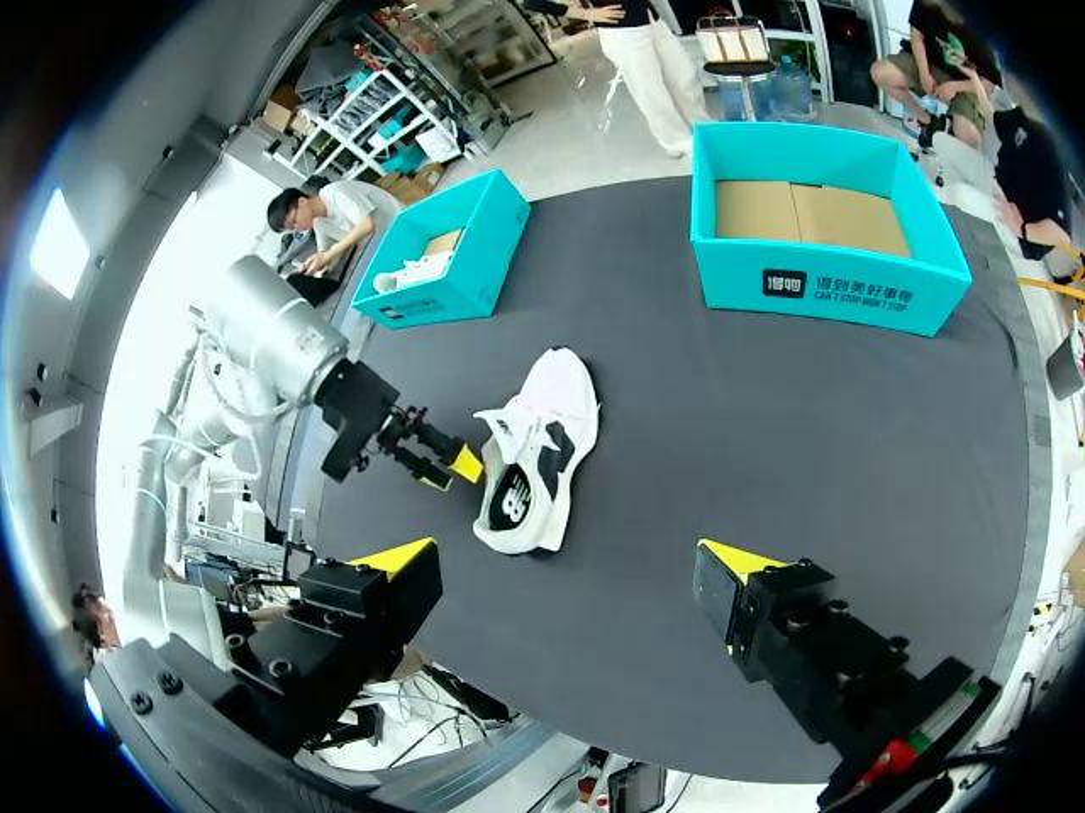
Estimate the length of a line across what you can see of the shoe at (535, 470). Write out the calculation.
True size ≈ 26.2 cm
Edge pixels: (534, 548), (537, 360)
Size in pixels = √((537 - 534)² + (548 - 360)²) = 188 px
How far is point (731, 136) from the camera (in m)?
0.403
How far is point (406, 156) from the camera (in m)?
2.773
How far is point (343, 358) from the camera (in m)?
0.318
